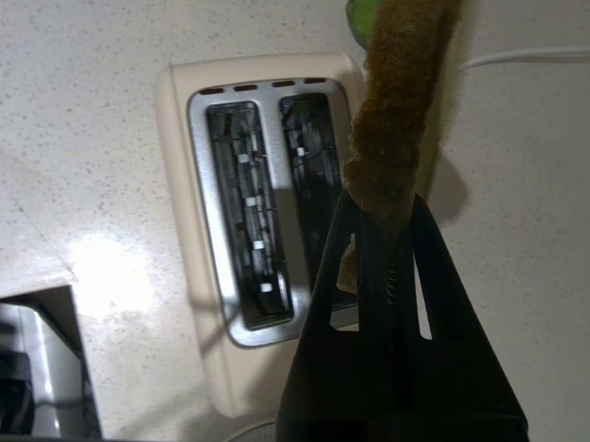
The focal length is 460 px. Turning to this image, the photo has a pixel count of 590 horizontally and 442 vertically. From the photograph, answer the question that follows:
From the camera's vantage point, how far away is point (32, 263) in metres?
0.39

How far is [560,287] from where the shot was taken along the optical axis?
1.620ft

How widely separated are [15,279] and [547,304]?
527 millimetres

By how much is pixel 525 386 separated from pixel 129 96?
502mm

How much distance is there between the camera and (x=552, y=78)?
1.594 feet

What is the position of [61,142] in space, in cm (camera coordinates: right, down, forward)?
(-19.3, -6.6, 39.4)

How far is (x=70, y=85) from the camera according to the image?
39.5 centimetres

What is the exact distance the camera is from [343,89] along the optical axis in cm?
26.9

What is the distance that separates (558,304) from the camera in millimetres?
493

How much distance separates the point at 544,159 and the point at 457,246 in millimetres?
147

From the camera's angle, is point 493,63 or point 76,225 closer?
point 76,225

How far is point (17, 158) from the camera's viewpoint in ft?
1.27

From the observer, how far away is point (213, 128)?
260mm

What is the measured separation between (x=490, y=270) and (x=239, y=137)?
0.34 m

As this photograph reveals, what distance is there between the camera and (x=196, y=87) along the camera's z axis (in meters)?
0.26

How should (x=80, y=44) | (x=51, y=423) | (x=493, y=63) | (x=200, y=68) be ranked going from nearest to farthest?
(x=200, y=68) < (x=80, y=44) < (x=493, y=63) < (x=51, y=423)

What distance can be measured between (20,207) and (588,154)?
0.58 m

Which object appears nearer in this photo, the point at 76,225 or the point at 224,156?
the point at 224,156

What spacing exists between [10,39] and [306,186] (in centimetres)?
29.3

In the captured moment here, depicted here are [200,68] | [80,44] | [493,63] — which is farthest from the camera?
[493,63]

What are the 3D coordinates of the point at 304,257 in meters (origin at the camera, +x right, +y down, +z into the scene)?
(0.006, 0.021, 0.269)

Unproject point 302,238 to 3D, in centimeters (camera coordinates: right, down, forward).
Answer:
(0.5, 1.0, 26.8)

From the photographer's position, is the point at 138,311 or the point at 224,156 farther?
the point at 138,311
